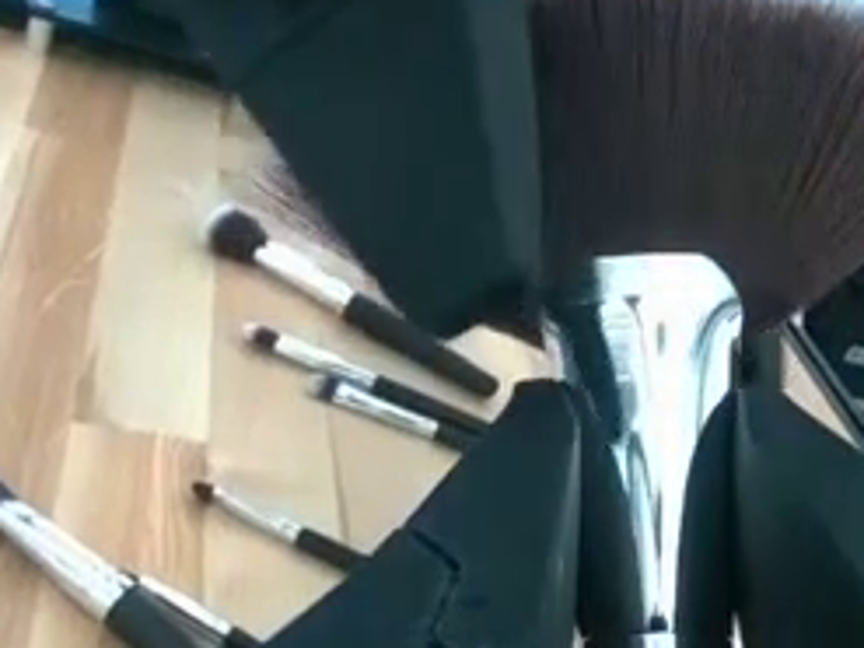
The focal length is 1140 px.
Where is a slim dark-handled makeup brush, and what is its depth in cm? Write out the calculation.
Location: (239, 236)
Edge pixels: (212, 220), (475, 394)
Apparent size = sqrt((475 - 212)**2 + (394 - 220)**2) = 315 px
Actual size ~ 13.3 cm
Depth = focal length * actual size / apparent size = 1140 * 13.3 / 315 = 48.1 cm
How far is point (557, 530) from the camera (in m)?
0.08
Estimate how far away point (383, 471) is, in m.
0.40
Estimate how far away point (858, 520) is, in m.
0.08
